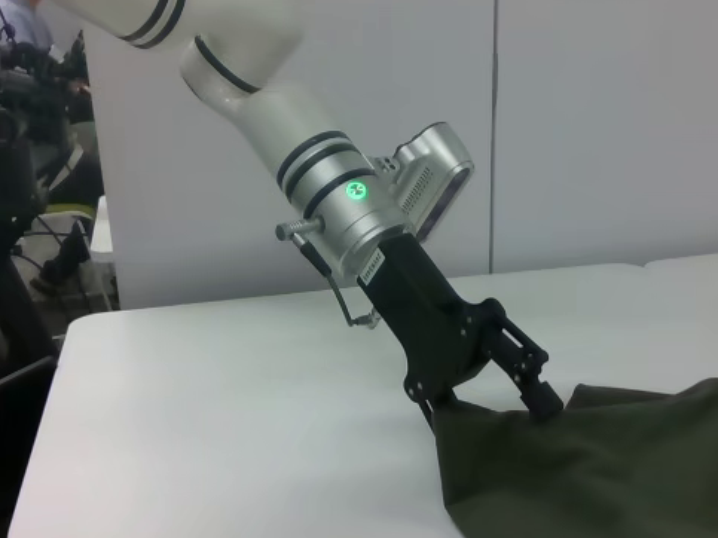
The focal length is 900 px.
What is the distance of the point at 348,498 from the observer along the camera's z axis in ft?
1.84

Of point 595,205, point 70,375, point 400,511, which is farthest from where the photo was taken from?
point 595,205

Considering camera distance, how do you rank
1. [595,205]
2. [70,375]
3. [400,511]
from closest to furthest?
[400,511]
[70,375]
[595,205]

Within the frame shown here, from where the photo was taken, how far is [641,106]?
0.96 metres

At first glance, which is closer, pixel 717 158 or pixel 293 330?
pixel 293 330

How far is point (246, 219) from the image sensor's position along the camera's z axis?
0.94m

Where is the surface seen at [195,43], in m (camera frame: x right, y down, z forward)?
(-0.105, -0.145, 0.589)

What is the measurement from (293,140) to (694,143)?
0.57m

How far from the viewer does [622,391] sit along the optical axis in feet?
2.19

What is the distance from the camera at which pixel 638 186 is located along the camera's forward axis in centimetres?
99.4

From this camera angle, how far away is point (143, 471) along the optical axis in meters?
0.60

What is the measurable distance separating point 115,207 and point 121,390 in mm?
255

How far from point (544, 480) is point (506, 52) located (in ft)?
1.64

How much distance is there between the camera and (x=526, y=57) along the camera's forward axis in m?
0.92

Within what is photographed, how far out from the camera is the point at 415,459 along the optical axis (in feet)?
1.98

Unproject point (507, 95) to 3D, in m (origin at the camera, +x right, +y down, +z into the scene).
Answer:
(0.153, -0.178, 0.930)

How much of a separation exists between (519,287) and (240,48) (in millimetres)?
449

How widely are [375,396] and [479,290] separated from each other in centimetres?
27.1

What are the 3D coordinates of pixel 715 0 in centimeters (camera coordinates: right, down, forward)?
(36.5, -27.4, 93.4)

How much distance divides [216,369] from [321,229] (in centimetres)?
22.8

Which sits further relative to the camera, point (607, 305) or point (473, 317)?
point (607, 305)

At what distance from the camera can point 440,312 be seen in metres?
0.55
